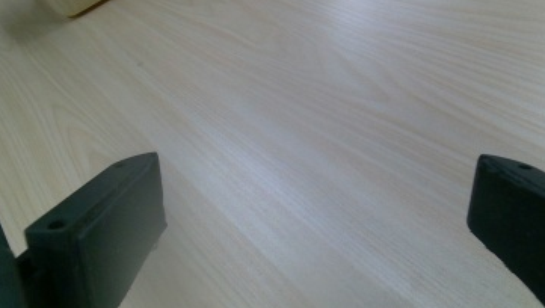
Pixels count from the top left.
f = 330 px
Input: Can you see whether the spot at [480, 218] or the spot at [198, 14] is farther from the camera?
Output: I'd go with the spot at [198, 14].
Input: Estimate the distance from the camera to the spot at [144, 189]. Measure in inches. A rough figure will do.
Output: About 3 inches from the camera.
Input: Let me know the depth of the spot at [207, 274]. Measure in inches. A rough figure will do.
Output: About 7 inches.
